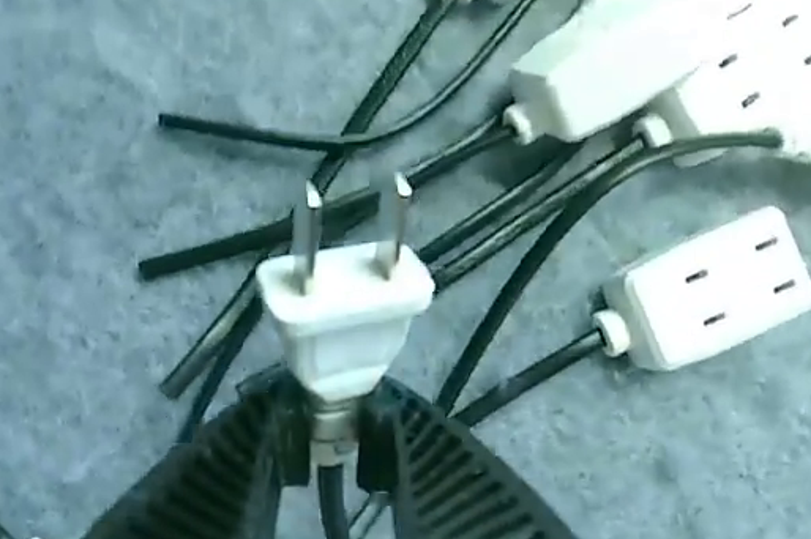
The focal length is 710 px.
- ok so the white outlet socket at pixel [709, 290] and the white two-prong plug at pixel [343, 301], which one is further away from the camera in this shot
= white outlet socket
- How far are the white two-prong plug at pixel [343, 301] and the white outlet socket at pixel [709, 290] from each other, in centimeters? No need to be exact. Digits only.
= 12
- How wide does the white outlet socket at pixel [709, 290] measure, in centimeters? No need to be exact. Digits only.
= 3
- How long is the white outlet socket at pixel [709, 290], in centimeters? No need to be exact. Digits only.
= 5
